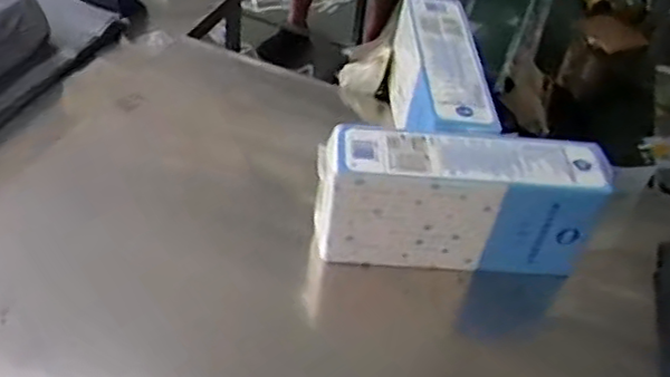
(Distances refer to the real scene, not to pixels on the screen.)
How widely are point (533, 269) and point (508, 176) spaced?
0.171 metres

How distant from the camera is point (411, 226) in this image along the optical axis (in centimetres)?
85.0

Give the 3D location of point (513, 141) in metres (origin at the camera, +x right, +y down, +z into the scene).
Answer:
(0.225, -0.060, 0.879)

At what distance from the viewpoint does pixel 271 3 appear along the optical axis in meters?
2.816

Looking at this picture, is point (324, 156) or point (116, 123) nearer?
point (324, 156)

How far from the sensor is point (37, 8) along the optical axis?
3.613ft

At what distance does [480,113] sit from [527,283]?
0.240 metres

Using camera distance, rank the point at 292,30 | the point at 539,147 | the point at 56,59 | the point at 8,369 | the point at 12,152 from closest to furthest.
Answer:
the point at 8,369
the point at 539,147
the point at 12,152
the point at 56,59
the point at 292,30

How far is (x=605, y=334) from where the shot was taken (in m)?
0.994

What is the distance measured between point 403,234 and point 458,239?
0.233 feet

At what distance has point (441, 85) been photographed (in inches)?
37.37

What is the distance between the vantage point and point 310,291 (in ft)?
3.184

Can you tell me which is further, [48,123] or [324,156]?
[48,123]

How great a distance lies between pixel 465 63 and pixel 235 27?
2.097ft

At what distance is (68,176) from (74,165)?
0.019m

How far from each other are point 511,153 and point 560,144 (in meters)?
0.074

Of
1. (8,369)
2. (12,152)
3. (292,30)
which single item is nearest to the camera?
(8,369)

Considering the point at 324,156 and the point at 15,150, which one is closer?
the point at 324,156

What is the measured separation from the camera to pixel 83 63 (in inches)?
45.90

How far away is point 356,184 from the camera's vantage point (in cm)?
80.2

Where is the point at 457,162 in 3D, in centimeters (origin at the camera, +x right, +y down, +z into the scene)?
(14.5, -3.1, 82.2)

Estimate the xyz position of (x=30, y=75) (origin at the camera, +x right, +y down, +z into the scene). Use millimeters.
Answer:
(-485, -180, 1107)

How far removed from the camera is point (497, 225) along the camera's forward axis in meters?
0.866
